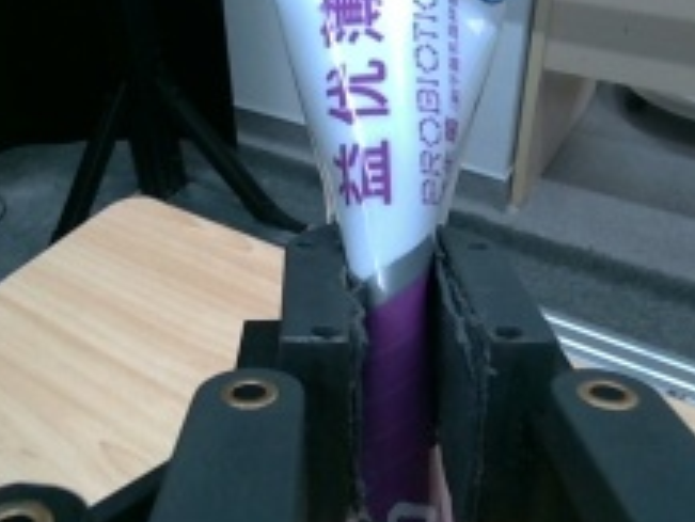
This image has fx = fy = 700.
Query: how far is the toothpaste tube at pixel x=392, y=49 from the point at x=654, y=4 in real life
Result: about 1243 millimeters
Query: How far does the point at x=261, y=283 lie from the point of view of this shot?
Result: about 467 millimeters
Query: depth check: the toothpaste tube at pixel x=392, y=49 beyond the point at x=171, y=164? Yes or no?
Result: no
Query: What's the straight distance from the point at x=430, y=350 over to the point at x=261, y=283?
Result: about 379 millimeters
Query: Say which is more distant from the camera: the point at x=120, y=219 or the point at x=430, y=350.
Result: the point at x=120, y=219
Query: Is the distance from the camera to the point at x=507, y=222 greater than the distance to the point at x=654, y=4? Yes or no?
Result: yes
